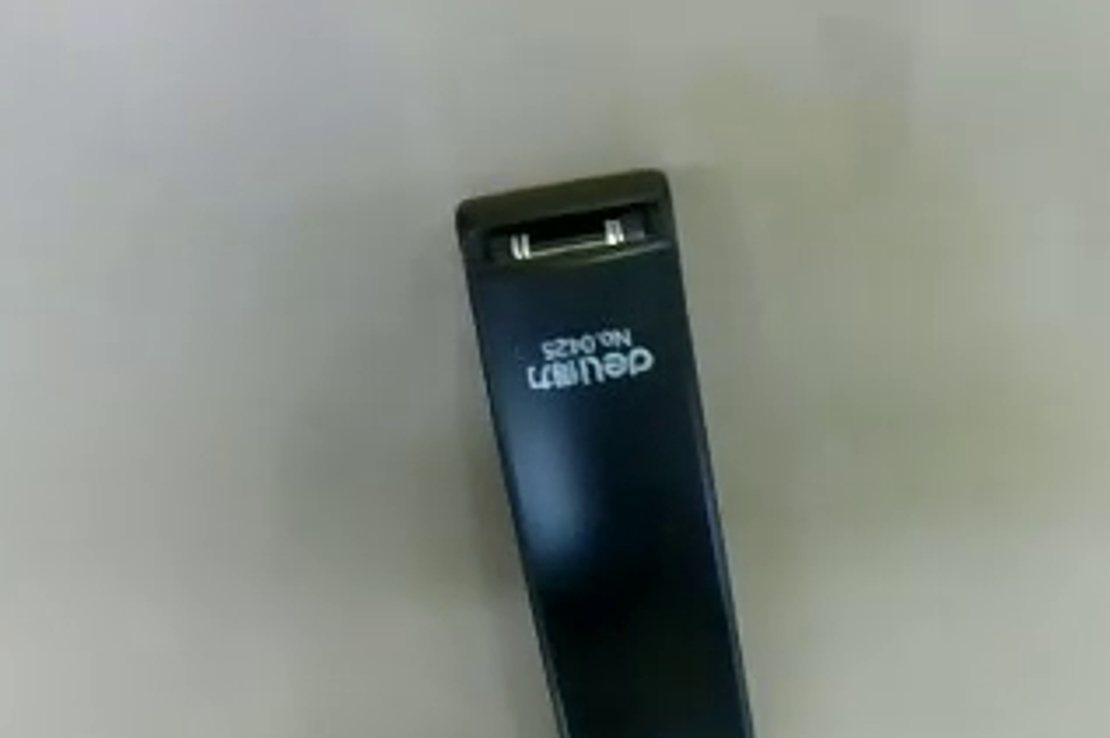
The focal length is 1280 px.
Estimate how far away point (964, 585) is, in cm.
23.4
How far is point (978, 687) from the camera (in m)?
0.245
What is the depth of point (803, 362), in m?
0.210
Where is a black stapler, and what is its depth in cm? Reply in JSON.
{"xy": [621, 554], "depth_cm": 16.8}
